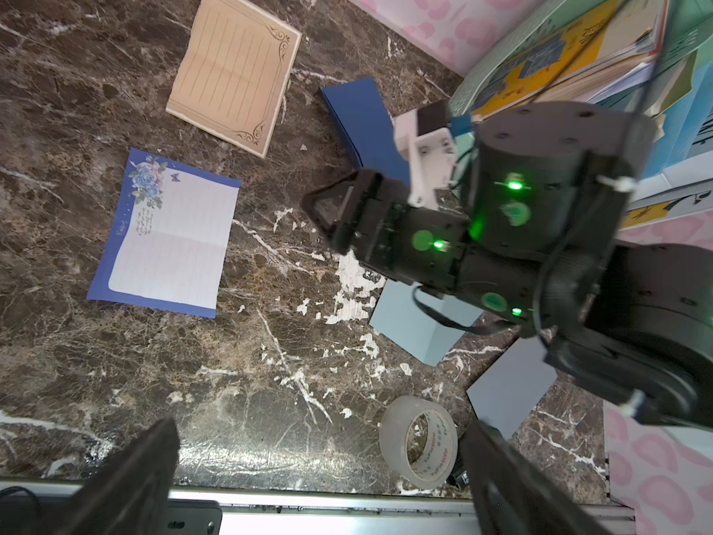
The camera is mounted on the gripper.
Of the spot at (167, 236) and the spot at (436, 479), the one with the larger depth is the spot at (436, 479).
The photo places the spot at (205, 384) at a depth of 12.6 inches.
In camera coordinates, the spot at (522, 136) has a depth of 5.9 inches.
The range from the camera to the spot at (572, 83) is 16.3 inches.
